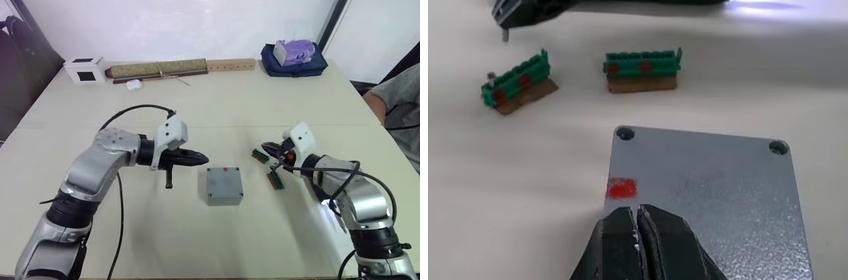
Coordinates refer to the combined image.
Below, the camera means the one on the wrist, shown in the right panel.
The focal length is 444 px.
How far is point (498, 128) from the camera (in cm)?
24.4
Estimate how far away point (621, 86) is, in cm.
25.5
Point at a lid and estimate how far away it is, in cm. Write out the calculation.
Pixel: (716, 213)
Opposite edges: (630, 126), (812, 272)
Apparent size = sqrt((812 - 630)^2 + (272 - 126)^2) = 233 px
Physical size: about 8.2 cm
Distance = focal length * physical size / apparent size = 444 * 8.2 / 233 = 15.6 cm
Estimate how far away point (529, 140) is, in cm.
23.9
